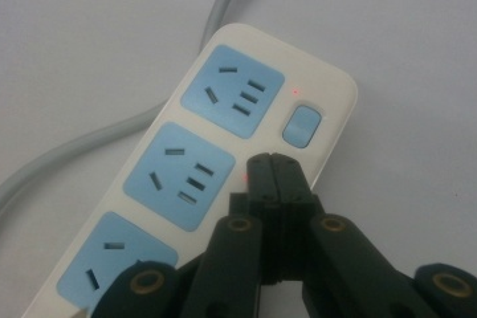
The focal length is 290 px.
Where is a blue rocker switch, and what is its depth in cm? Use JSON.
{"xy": [301, 123], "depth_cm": 11.7}
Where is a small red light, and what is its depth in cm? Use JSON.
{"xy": [294, 92], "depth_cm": 12.1}
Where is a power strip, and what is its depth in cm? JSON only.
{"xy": [162, 130], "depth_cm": 11.7}
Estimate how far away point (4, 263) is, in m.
0.135
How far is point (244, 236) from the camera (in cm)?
6.6
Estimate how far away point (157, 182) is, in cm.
11.2
